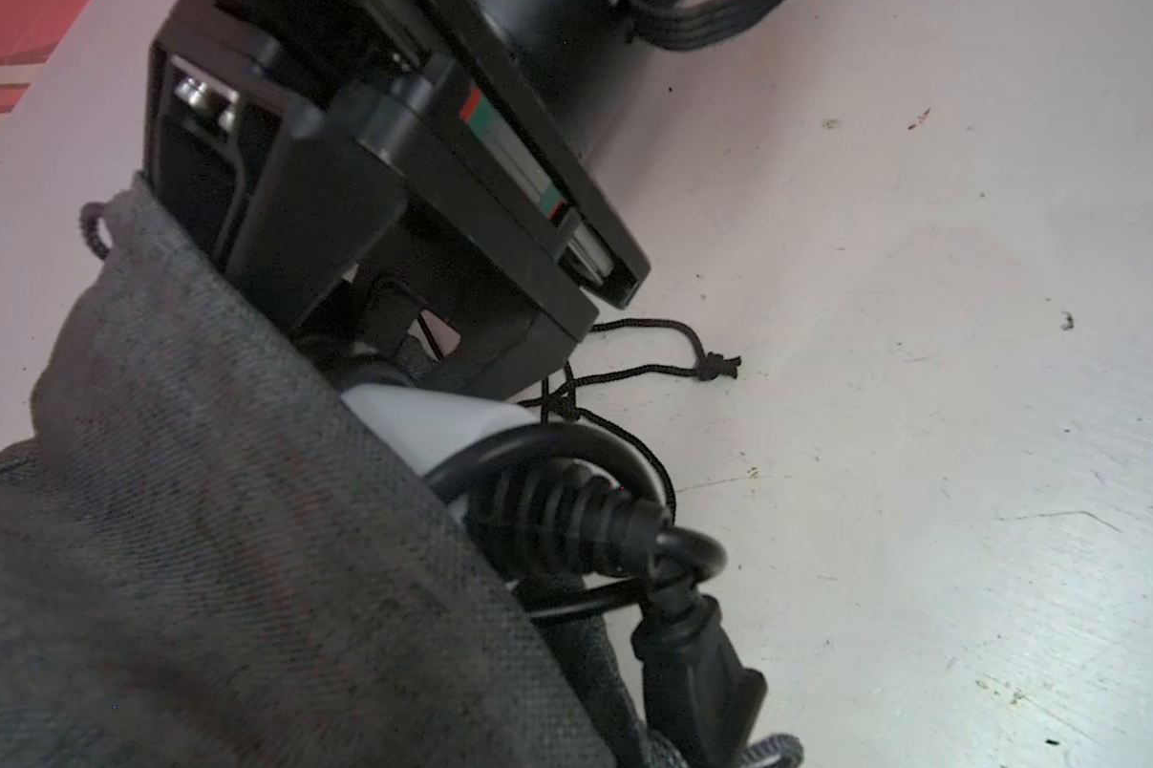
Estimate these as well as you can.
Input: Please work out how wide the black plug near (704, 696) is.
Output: 0.018m
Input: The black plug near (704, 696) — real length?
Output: 0.031m
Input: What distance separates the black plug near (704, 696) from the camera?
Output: 0.103m
